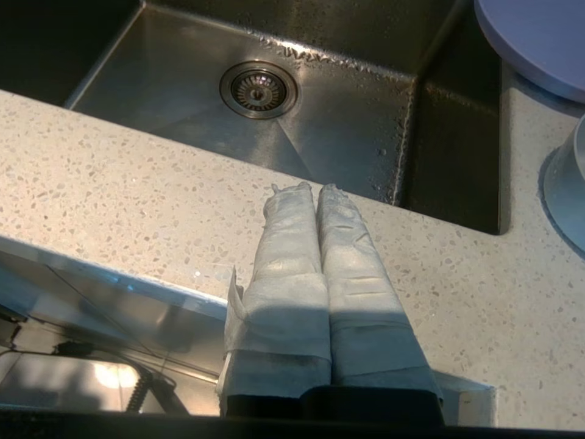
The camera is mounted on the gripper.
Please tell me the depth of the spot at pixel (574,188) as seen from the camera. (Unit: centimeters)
about 25.5 centimeters
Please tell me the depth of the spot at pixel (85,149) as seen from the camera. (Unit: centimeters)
about 25.8 centimeters
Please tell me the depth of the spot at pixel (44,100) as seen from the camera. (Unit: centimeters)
about 49.0 centimeters
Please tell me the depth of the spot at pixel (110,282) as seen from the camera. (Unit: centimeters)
about 24.8 centimeters
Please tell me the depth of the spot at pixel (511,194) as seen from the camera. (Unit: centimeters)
about 29.5 centimeters
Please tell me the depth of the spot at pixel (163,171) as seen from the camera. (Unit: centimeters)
about 26.0 centimeters
